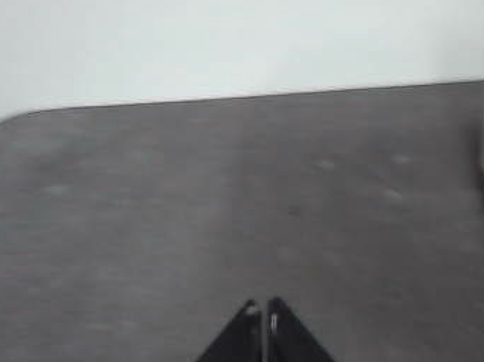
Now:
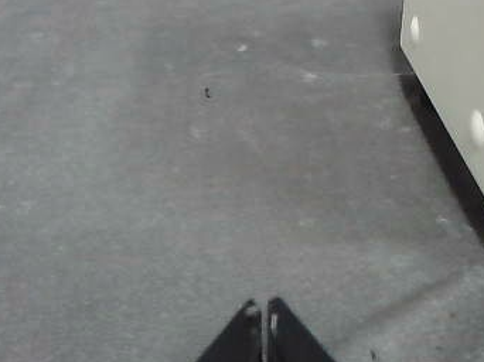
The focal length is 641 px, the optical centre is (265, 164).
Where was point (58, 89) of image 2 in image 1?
[157, 207]
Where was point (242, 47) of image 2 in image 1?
[328, 165]
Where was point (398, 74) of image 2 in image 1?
[482, 193]
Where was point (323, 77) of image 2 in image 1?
[406, 196]
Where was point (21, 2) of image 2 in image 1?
[125, 120]
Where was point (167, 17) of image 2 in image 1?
[256, 134]
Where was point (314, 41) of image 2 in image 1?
[398, 158]
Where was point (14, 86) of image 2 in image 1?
[118, 204]
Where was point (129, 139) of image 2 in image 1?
[221, 259]
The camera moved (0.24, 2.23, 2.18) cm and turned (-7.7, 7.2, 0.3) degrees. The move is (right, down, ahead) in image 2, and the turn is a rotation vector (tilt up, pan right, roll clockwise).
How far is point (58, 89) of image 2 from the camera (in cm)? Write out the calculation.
Same point in image 1: (157, 207)
Lens distortion: small
Without the rotation = (157, 207) rotated by (7.7, -7.2, -0.3) degrees = (72, 121)
Parallax in y = 121 - 89 = 32 px
Pixels from centre = 121 - 164 = -43 px
Depth = (focal length * move down - pixels from centre * move ahead) / parallax = (641 * 2.23 - (-43) * 2.18) / 32 = (1429.43 - (-93.74)) / 32 = 1523.17 / 32 = 47.6 cm
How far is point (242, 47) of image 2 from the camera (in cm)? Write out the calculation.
Same point in image 1: (328, 165)
Lens distortion: small
Without the rotation = (328, 165) rotated by (7.7, -7.2, -0.3) degrees = (247, 78)
Parallax in y = 78 - 47 = 31 px
Pixels from centre = 78 - 164 = -86 px
Depth = (focal length * move down - pixels from centre * move ahead) / parallax = (641 * 2.23 - (-86) * 2.18) / 31 = (1429.43 - (-187.48)) / 31 = 1616.91 / 31 = 52.2 cm
